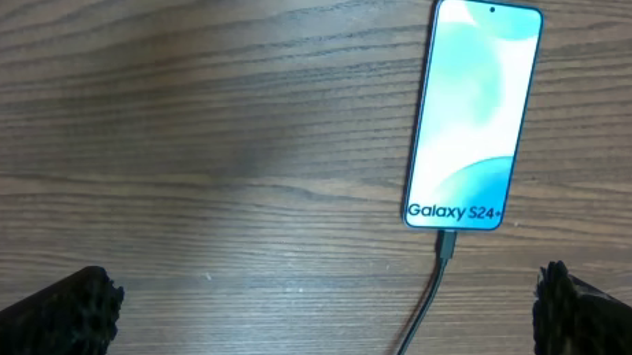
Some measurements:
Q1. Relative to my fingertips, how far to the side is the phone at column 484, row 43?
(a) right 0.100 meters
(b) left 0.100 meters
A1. (a) right 0.100 meters

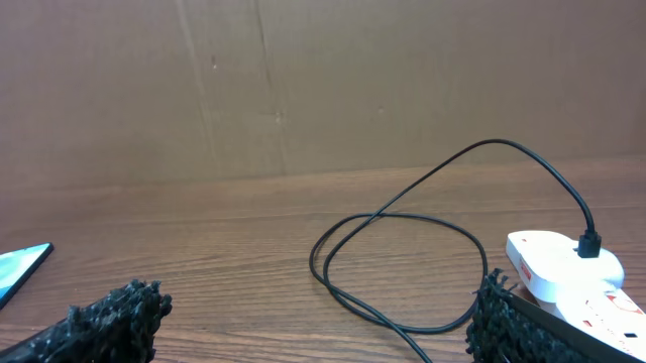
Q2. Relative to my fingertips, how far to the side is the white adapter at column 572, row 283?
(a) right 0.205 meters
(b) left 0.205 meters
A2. (a) right 0.205 meters

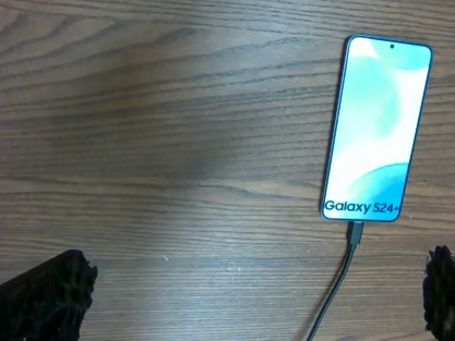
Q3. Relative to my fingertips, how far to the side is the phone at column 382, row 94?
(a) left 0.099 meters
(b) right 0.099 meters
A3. (b) right 0.099 meters

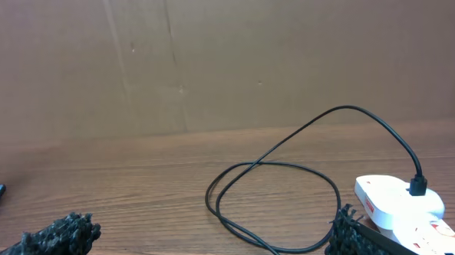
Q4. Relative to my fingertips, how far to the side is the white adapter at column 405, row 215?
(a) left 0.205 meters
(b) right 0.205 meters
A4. (b) right 0.205 meters

